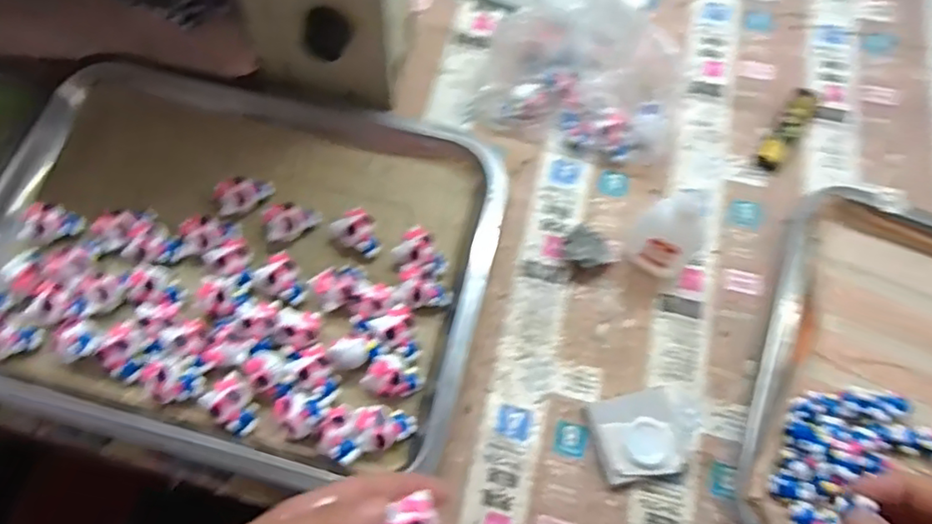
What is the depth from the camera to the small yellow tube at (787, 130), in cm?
46.2
